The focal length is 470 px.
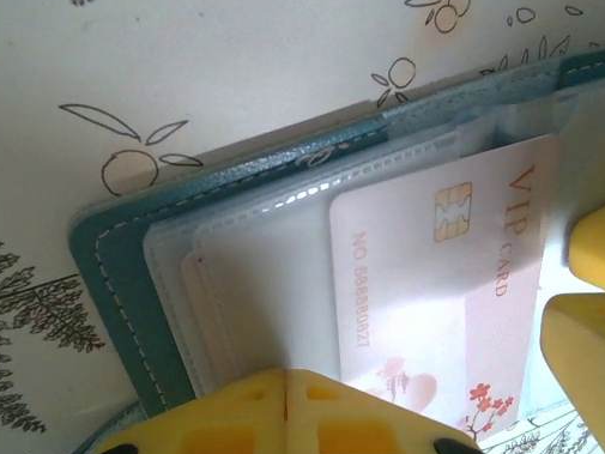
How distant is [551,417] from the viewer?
6.86 inches

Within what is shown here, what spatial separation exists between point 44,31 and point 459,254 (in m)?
0.084

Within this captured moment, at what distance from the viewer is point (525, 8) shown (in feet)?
0.311

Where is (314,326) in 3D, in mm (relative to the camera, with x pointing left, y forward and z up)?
(-2, 91, -19)

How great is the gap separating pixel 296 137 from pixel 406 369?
58 millimetres

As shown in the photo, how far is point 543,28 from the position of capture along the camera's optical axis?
9.9 centimetres

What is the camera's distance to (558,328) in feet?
0.294

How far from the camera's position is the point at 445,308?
0.339 feet

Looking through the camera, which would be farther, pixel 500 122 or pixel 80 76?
pixel 500 122

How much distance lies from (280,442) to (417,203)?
4.9 centimetres

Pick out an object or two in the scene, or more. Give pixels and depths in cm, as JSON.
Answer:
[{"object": "pale pink credit card", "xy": [452, 279], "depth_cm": 10.1}]

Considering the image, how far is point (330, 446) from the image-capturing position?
0.072m

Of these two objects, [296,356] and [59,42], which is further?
[296,356]

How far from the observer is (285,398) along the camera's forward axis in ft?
0.253

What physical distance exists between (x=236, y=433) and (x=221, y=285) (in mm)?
24

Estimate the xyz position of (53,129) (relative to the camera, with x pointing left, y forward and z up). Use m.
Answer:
(0.036, 0.065, 0.014)

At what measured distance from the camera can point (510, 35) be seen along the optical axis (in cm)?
9.6

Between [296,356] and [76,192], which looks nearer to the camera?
[76,192]
